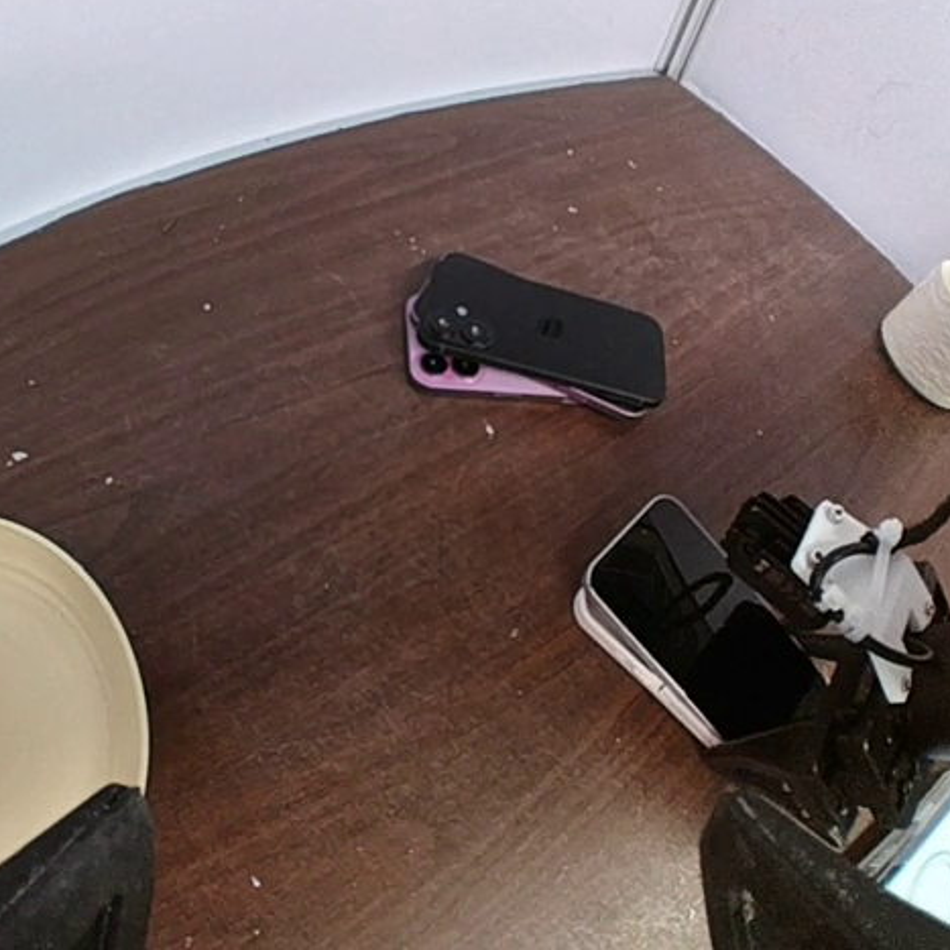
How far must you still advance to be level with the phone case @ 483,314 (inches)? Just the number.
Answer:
12.7
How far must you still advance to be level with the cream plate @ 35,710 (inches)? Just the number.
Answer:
4.9
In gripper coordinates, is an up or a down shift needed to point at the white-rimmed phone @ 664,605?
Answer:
down
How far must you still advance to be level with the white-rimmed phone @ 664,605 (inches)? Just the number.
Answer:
7.7
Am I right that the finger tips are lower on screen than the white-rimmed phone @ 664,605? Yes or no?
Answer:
Yes
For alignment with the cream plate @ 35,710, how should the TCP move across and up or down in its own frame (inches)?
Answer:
left: 6.7, down: 4.2
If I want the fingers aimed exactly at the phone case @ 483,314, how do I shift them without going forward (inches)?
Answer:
right: 1.2, up: 0.7
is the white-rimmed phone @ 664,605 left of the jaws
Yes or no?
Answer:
No
